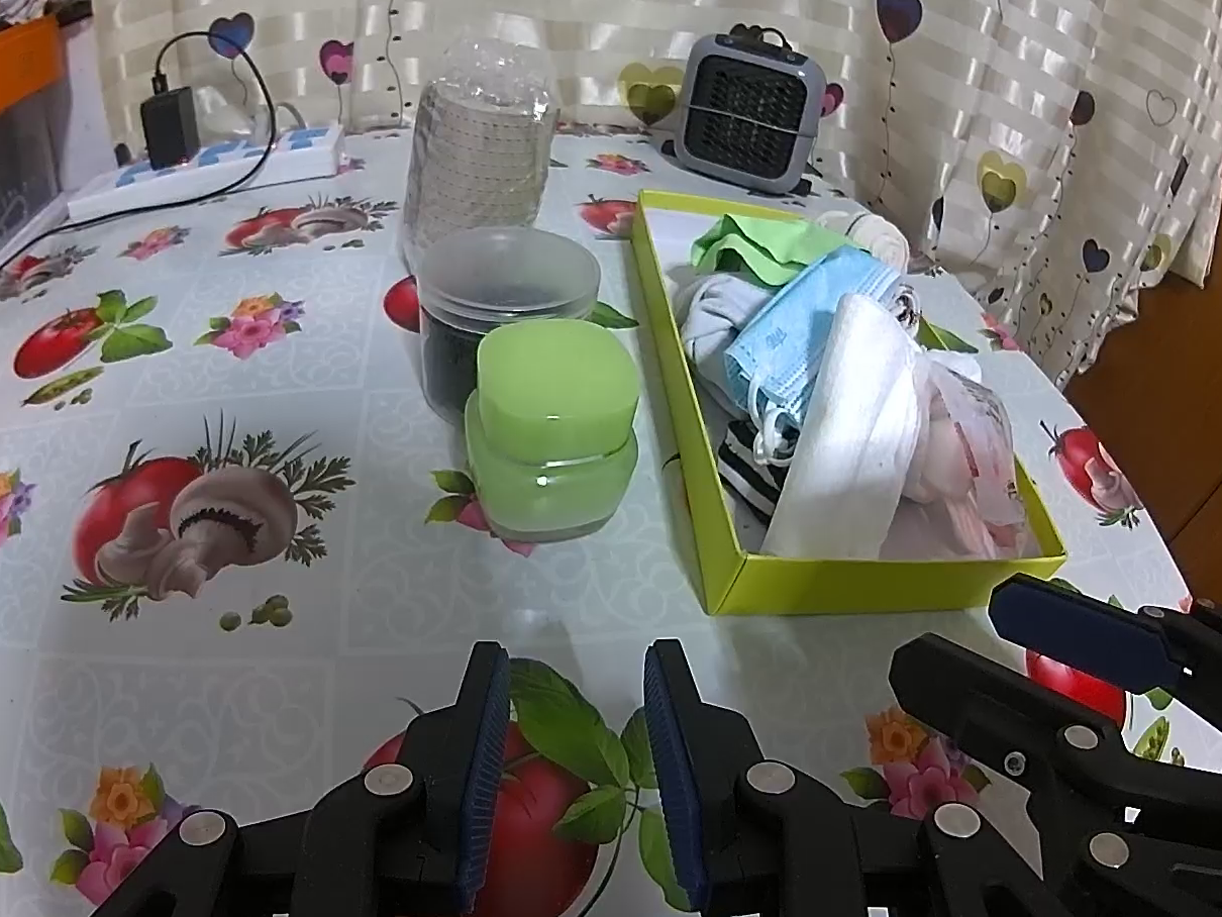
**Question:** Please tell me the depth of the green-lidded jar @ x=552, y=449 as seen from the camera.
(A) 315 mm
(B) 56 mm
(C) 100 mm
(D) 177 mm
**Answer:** D

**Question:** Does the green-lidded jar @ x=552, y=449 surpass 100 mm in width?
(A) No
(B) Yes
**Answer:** A

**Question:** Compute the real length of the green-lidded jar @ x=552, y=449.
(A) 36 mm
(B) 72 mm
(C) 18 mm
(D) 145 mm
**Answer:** B

